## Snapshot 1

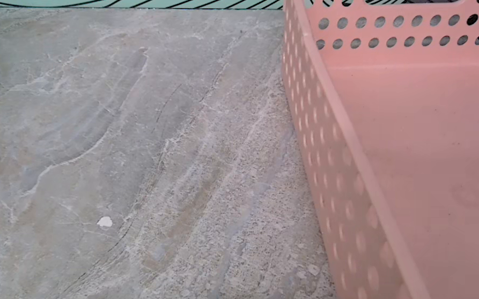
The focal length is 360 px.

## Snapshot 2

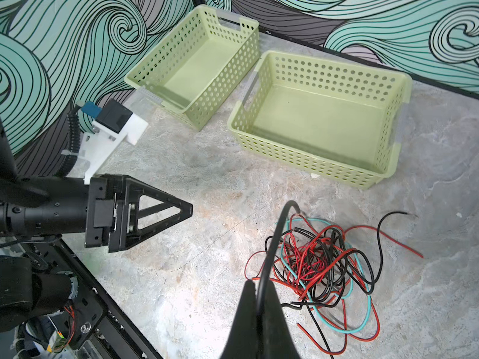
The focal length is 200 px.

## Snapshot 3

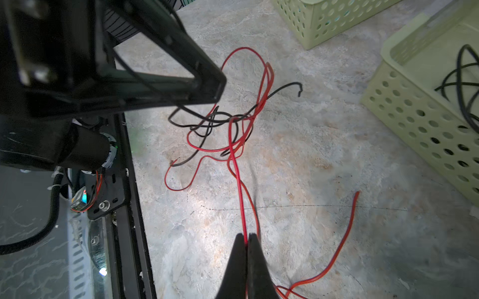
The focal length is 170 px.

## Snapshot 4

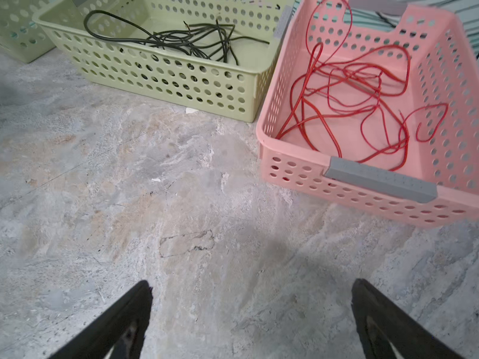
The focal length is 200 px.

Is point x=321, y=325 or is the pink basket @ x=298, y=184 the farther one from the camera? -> pink basket @ x=298, y=184
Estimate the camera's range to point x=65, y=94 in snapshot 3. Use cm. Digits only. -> 6.8
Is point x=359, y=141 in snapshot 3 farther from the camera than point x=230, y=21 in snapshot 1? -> nope
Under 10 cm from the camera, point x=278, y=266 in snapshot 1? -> nope
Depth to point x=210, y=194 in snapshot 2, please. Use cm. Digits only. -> 43.4
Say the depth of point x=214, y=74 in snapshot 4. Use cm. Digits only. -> 24.1
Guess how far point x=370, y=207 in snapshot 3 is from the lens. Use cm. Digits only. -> 20.9
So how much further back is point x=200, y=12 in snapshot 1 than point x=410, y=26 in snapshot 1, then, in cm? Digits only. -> 9.3
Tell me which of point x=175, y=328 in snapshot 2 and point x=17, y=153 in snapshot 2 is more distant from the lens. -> point x=17, y=153 in snapshot 2
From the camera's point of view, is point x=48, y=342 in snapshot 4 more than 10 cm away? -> yep
